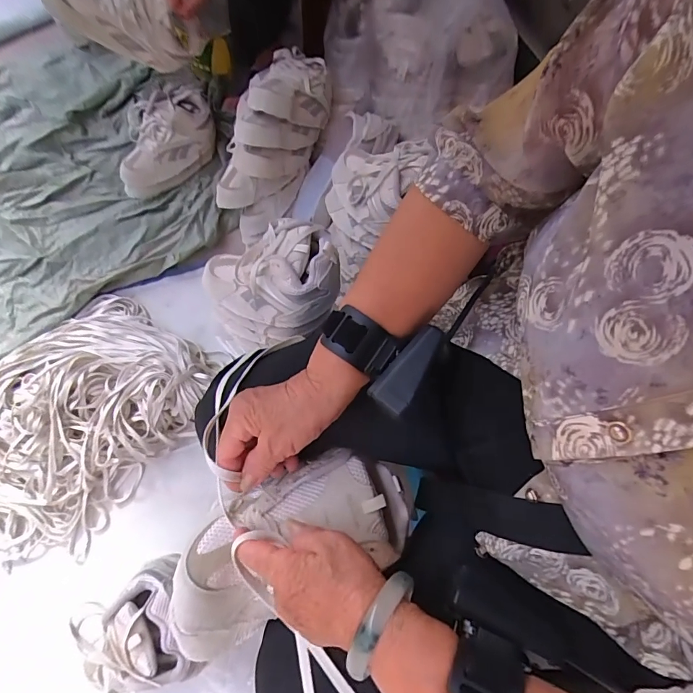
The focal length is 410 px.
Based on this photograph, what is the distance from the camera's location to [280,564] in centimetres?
28.1

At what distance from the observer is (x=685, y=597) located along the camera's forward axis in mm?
170

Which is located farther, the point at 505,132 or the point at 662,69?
the point at 505,132

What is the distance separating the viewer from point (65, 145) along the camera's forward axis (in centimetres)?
94.9

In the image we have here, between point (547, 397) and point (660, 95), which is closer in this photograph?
point (660, 95)

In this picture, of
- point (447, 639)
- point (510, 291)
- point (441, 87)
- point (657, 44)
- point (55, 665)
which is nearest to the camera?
point (657, 44)

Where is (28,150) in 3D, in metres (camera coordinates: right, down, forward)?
(-0.725, -0.448, 0.929)

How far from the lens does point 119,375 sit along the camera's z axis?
725mm

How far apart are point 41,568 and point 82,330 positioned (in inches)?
16.61

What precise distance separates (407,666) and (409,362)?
0.179m

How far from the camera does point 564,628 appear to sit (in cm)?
26.9

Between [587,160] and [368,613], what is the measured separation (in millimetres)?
286

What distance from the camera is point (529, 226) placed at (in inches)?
11.53

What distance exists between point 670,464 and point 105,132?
1219 mm

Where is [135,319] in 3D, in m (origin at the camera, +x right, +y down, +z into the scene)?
(-0.418, -0.054, 0.807)

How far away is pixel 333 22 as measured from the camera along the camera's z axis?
0.838 metres

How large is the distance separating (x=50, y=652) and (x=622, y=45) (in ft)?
3.312

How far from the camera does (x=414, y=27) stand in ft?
2.595

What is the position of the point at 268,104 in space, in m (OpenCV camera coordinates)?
(-0.130, -0.401, 0.675)

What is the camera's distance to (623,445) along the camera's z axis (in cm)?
17.9

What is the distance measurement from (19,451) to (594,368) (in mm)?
873

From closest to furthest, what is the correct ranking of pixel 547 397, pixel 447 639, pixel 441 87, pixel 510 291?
1. pixel 547 397
2. pixel 447 639
3. pixel 510 291
4. pixel 441 87

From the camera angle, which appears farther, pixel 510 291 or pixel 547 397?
pixel 510 291
